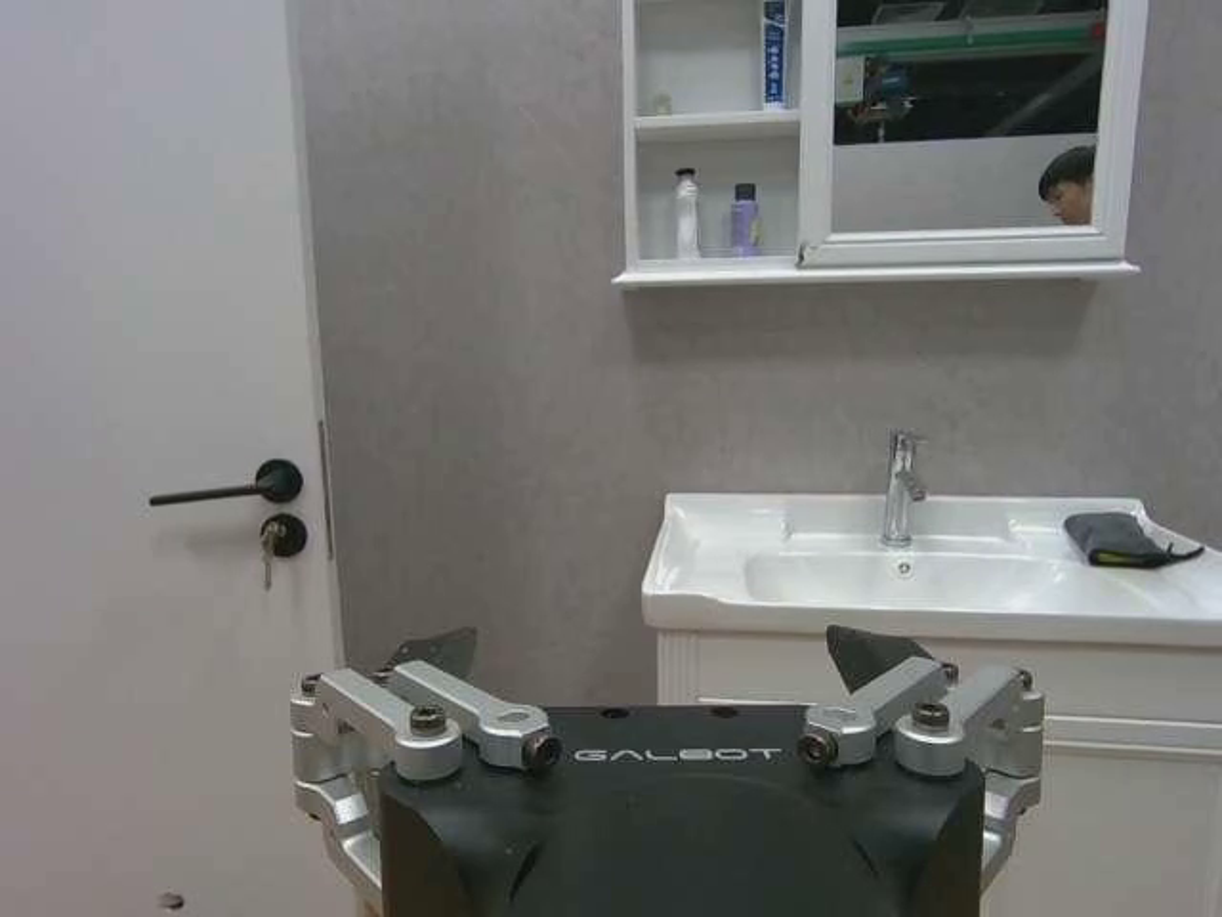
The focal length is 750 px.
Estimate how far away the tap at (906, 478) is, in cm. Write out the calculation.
True size ≈ 19.8 cm
Edge pixels: (901, 548), (911, 432)
Size in the image = √((911 - 901)² + (548 - 432)²) = 116 px
Distance = focal length × true size / size in the image = 750 × 19.8 / 116 = 128.0 cm
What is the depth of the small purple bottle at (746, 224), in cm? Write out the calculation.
True size ≈ 11.9 cm
Edge pixels: (746, 184), (746, 256)
Size in the image = 256 - 184 = 72 px
Distance = focal length × true size / size in the image = 750 × 11.9 / 72 = 124.0 cm
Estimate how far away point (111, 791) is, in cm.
92.7
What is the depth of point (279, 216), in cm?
81.3
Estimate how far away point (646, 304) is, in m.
1.33
